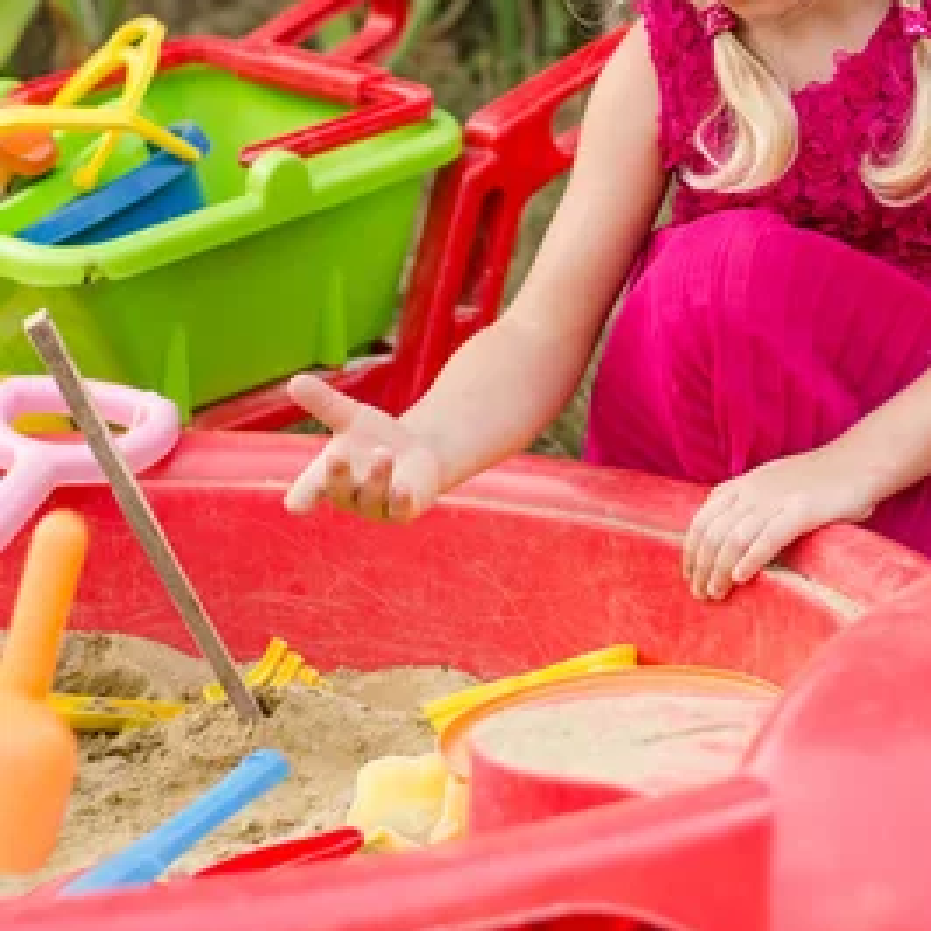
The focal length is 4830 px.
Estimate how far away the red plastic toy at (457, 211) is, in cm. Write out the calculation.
Endpoints: (621, 35), (256, 432)
Actual size: about 28.5 cm
Size in the image = sqrt((621 - 256)^2 + (432 - 35)^2) = 539 px
Depth = focal length * actual size / size in the image = 4830 * 28.5 / 539 = 255.4 cm
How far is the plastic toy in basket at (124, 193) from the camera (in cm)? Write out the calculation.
Endpoints: (30, 244), (203, 132)
Actual size: about 10.5 cm
Size in the image = sqrt((203 - 30)^2 + (244 - 132)^2) = 206 px
Depth = focal length * actual size / size in the image = 4830 * 10.5 / 206 = 246.2 cm
